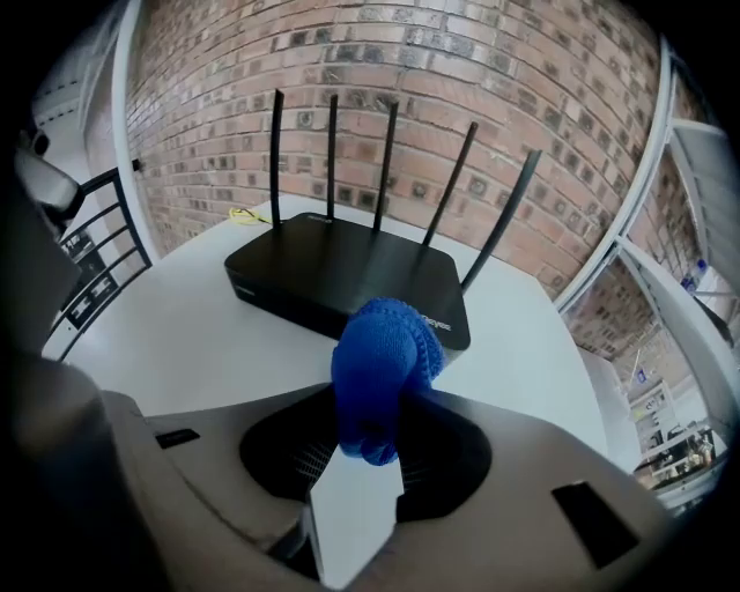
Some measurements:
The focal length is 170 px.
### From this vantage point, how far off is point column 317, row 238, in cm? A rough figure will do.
21 cm

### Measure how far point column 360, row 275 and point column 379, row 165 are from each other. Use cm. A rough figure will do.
36 cm

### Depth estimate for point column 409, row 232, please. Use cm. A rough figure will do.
42 cm

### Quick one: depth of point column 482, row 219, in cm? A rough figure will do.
39 cm

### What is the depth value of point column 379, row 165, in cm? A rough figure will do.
37 cm

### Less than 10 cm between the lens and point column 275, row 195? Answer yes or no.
no

